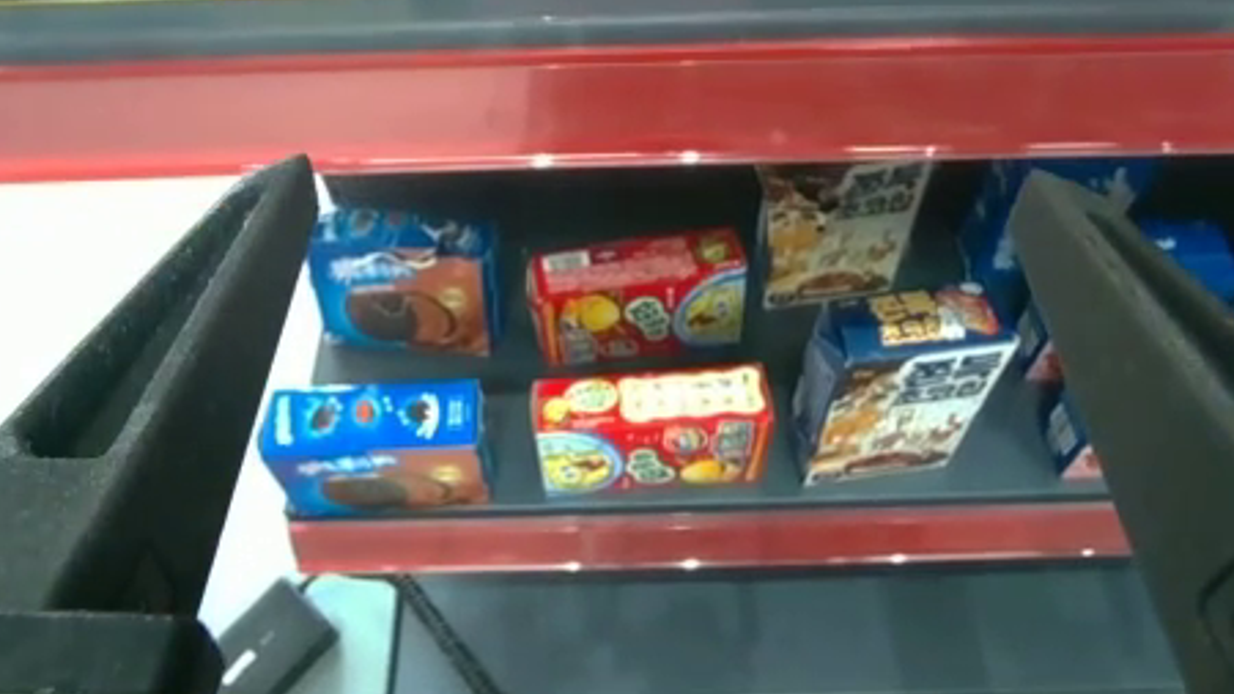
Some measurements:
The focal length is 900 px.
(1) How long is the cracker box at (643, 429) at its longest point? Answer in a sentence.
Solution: Taking its longest dimension, the cracker box at (643, 429) measures about 132 millimeters.
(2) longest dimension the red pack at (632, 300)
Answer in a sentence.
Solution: Physically, the red pack at (632, 300) is about 137 millimeters in length.
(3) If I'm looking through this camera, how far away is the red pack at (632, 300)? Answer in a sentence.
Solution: The camera sees the red pack at (632, 300) at a depth of 572 millimeters.
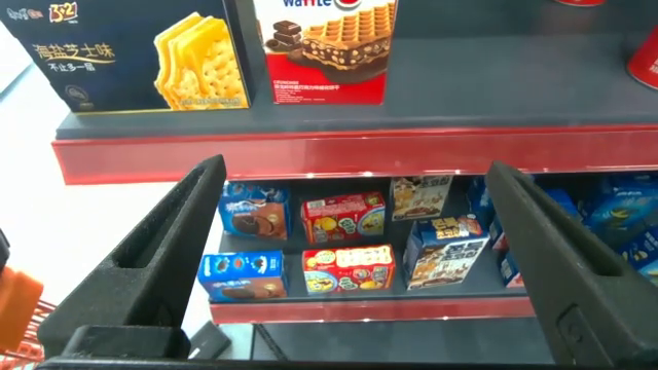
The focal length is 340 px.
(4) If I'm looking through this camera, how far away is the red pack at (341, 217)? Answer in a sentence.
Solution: The camera sees the red pack at (341, 217) at a depth of 557 millimeters.
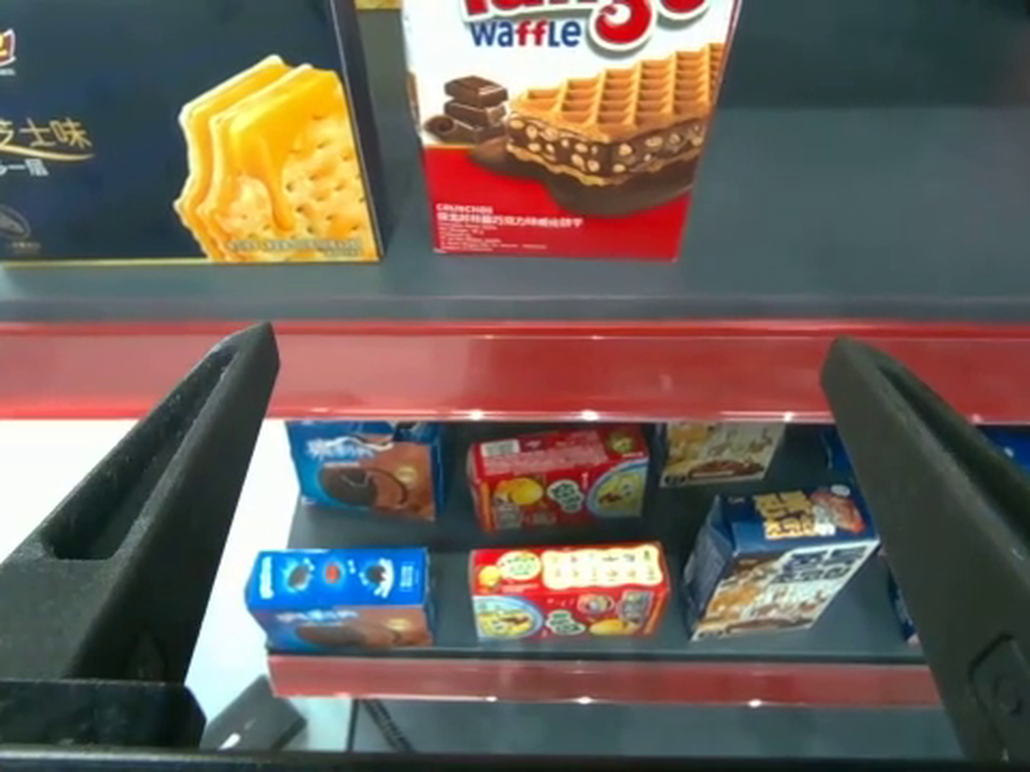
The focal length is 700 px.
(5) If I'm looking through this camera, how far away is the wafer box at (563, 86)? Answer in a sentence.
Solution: The camera sees the wafer box at (563, 86) at a depth of 205 millimeters.
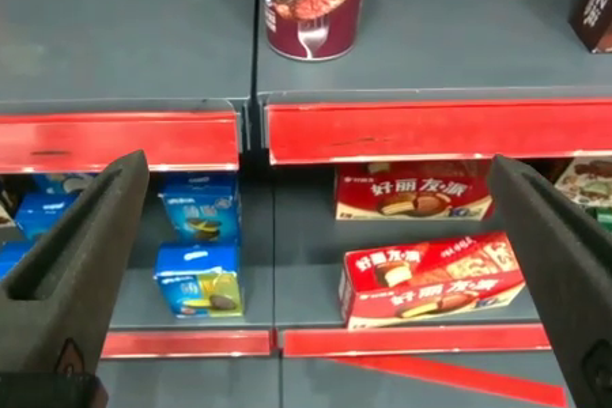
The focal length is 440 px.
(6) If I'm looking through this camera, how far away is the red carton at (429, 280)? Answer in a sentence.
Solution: The camera sees the red carton at (429, 280) at a depth of 514 millimeters.
